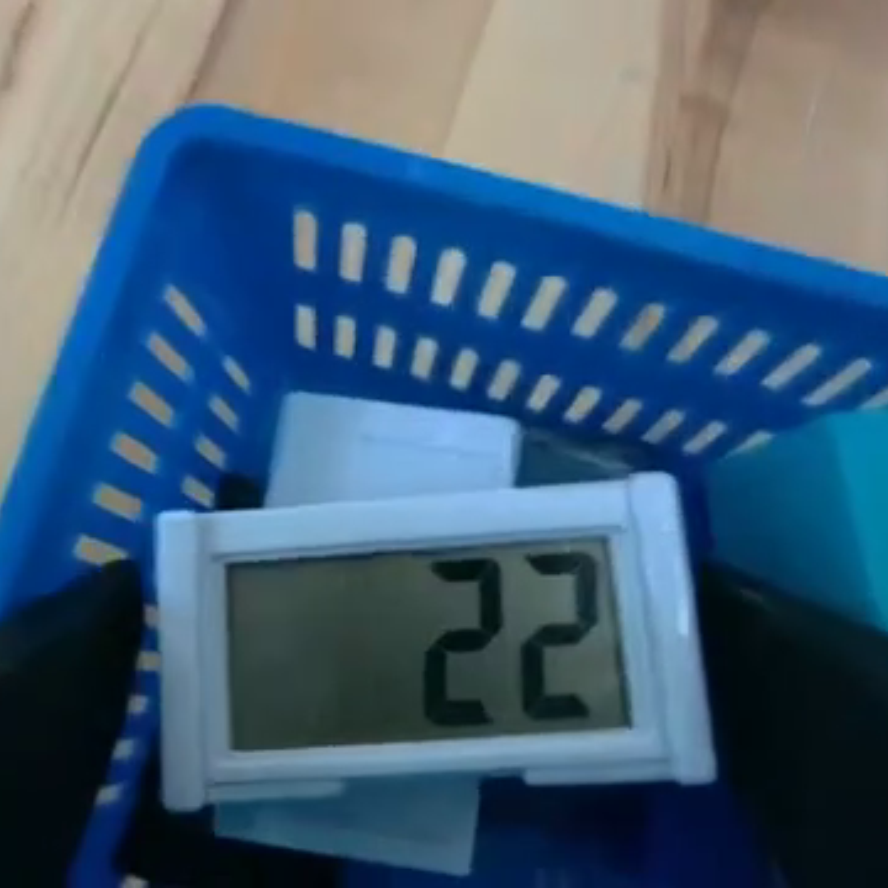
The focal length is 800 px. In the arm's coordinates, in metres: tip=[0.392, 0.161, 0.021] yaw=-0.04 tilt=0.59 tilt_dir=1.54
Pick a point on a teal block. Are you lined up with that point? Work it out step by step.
Teal block: pixel (837, 519)
Spot straight below the gripper: (414, 590)
Error right in the image ≈ 0.050 m
Error up in the image ≈ 0.008 m
Image right, in the arm's axes = (cos(yaw), sin(yaw)) = (cos(-0.04), sin(-0.04)) = (0.999, -0.040)
Image up, in the arm's axes = (-sin(yaw), cos(yaw)) = (0.040, 0.999)
Move = error right · image right + error up · image up = 0.050 · (0.999, -0.040) + 0.008 · (0.040, 0.999) = (0.050, 0.006) m
New position = tip + move = (0.392, 0.161) + (0.050, 0.006) = (0.442, 0.167) m
Length of the move = √(0.050² + 0.006²) = 0.050 m
Lined up (within 0.02 m)? 0.050 ≥ 0.02, so no
